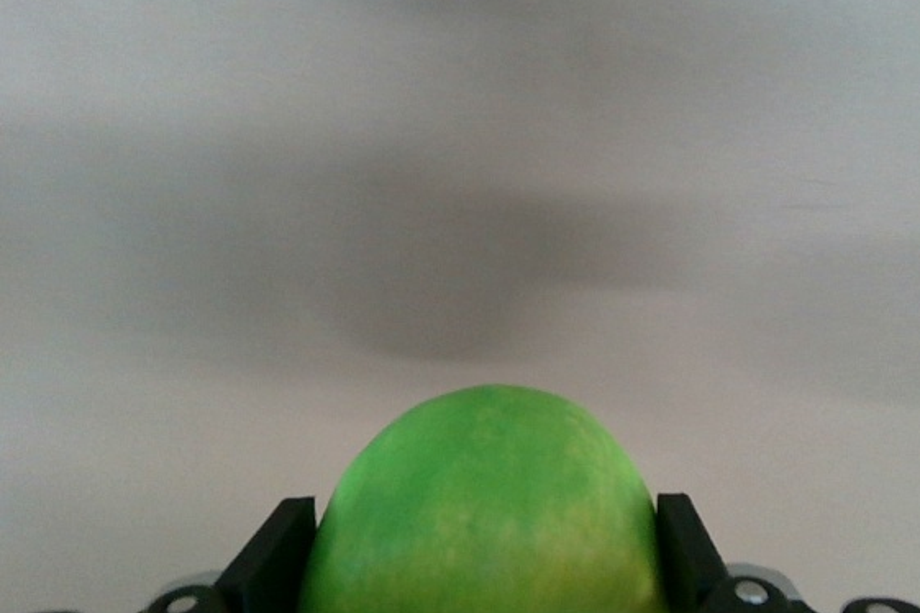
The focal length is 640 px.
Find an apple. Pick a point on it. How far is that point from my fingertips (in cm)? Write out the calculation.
Where the fingertips would meet: at (486, 510), depth ~ 16.4 cm
Apple: at (486, 540), depth ~ 11.6 cm
Forward = object depth - fingertip depth = 11.6 - 16.4 = -4.8 cm
Right of the fingertips ~ 0.3 cm
Down from the fingertips ~ -1.2 cm
Straight-line distance = sqrt(forward**2 + right**2 + down**2) = sqrt((-4.8)**2 + 0.3**2 + (-1.2)**2) = 5.0 cm
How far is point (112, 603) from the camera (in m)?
0.522
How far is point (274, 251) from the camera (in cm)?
30.1
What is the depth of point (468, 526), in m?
0.117
